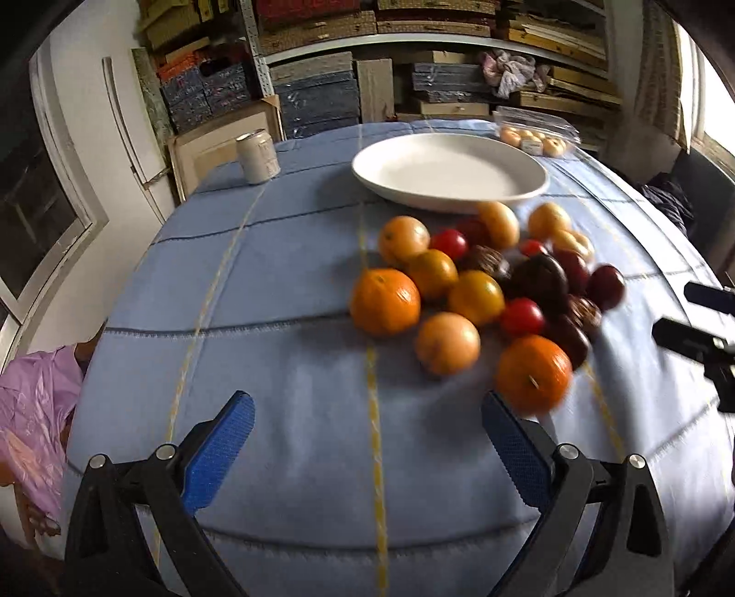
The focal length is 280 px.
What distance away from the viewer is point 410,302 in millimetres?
182

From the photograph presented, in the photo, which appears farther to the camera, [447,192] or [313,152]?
[313,152]

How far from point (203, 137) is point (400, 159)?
1268 mm

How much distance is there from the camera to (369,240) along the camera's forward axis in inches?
10.78

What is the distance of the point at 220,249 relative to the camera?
306 mm

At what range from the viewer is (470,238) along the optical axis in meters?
0.23

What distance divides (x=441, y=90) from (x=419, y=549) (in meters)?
1.53

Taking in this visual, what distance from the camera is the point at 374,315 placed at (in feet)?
0.59

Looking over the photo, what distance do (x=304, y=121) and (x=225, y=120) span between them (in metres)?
0.41

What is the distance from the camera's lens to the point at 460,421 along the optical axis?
6.10 inches

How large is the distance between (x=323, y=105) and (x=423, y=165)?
1111 millimetres

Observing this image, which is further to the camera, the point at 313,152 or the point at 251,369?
the point at 313,152

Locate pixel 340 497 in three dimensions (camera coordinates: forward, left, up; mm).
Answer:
(135, 16, -104)

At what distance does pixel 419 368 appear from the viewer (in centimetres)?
18.2

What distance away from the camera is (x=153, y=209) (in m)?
1.08

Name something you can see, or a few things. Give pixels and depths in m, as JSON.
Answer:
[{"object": "white plate", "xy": [449, 171], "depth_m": 0.356}]

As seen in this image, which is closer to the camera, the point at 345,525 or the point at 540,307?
the point at 345,525

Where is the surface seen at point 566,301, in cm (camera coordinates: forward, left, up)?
(17.5, -14.8, 0.8)
